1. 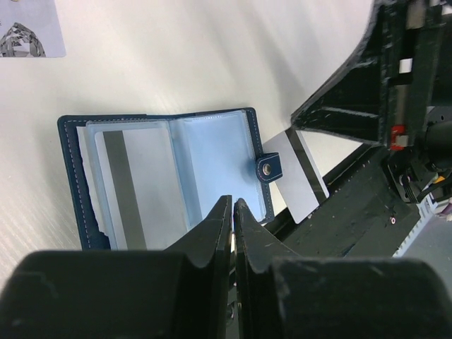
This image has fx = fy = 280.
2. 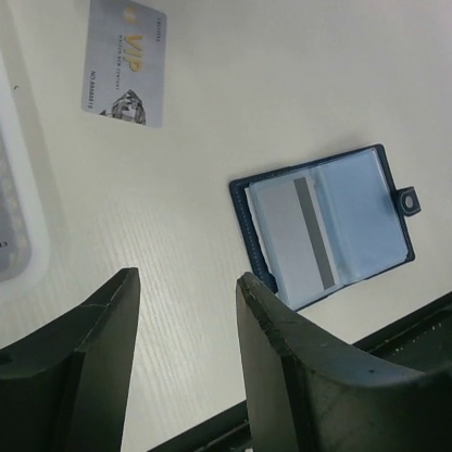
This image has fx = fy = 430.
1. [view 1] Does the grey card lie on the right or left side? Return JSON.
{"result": "left"}
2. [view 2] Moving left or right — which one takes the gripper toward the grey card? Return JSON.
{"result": "left"}
